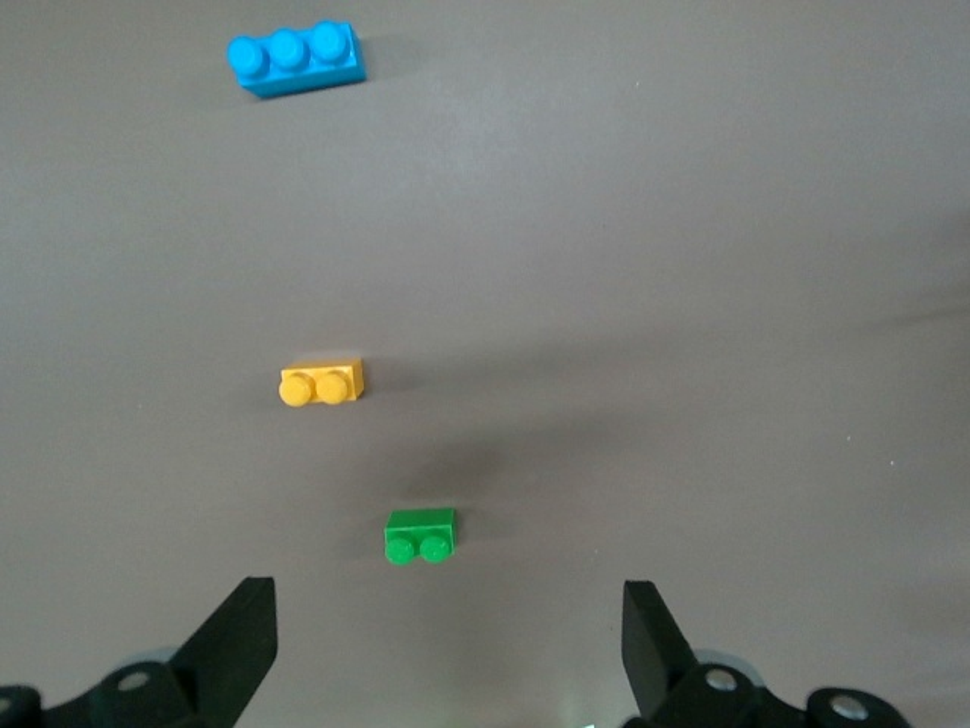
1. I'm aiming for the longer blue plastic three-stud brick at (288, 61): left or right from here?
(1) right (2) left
2
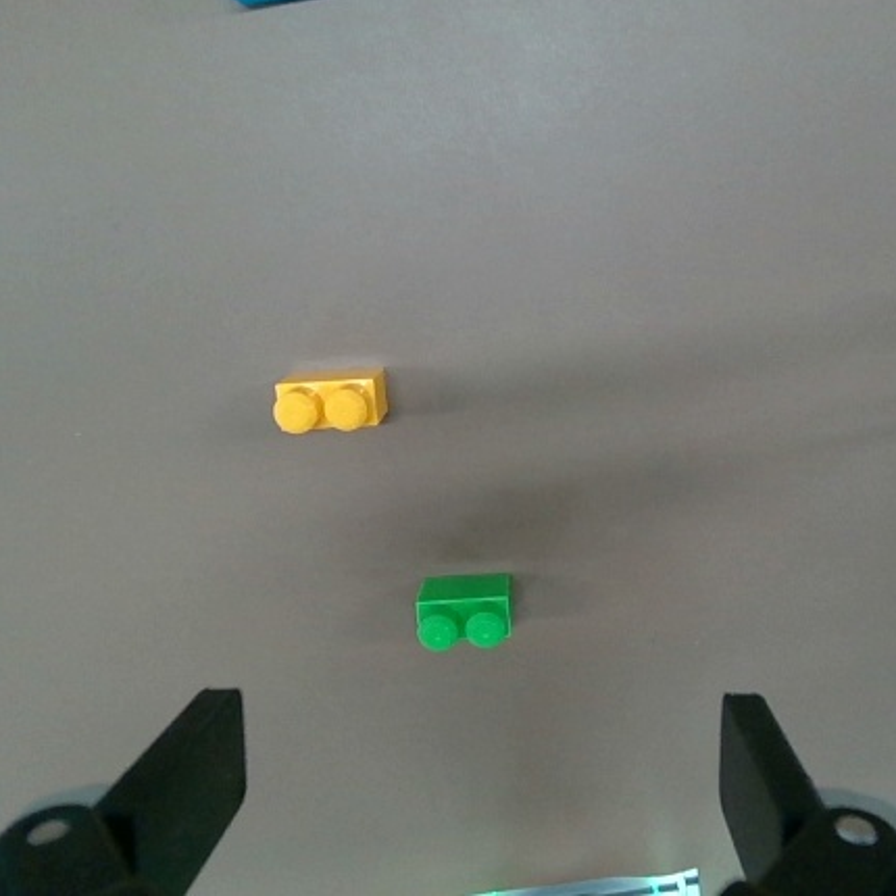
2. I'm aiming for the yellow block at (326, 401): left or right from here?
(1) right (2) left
2
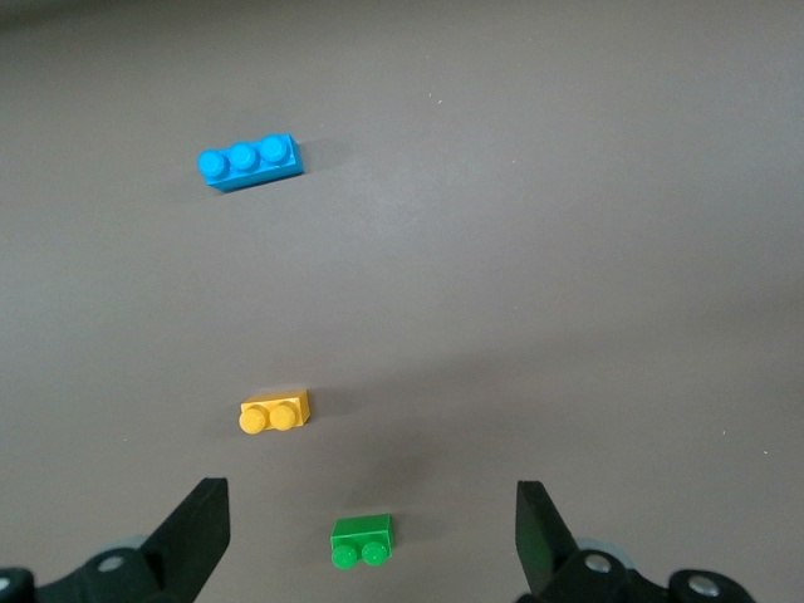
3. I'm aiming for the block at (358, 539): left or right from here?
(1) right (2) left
2
